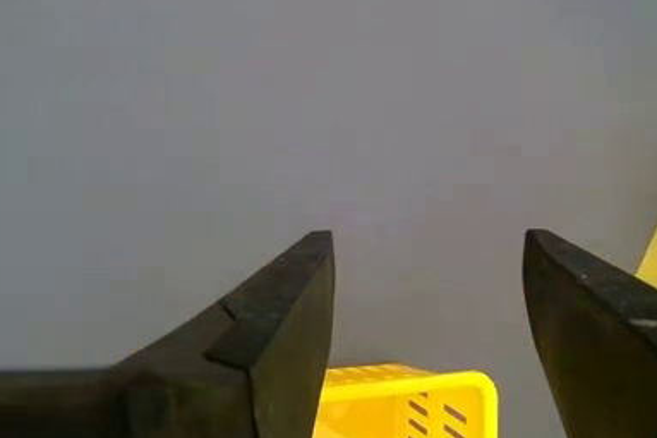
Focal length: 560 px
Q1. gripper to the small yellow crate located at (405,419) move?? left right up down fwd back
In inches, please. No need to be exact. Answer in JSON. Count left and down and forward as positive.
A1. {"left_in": 0, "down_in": 5, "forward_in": 3}

